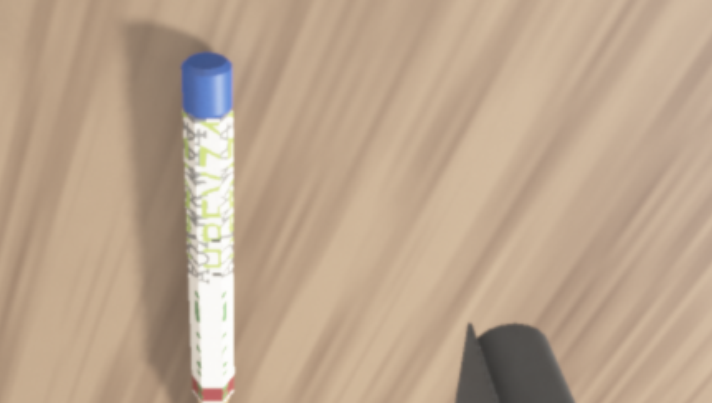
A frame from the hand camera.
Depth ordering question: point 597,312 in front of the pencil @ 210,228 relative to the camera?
No
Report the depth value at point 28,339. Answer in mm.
About 210 mm
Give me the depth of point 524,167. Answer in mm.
About 199 mm
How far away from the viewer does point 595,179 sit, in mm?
About 202 mm
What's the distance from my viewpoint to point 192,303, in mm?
About 201 mm
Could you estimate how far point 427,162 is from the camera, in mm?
About 195 mm
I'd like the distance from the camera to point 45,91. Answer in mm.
About 176 mm
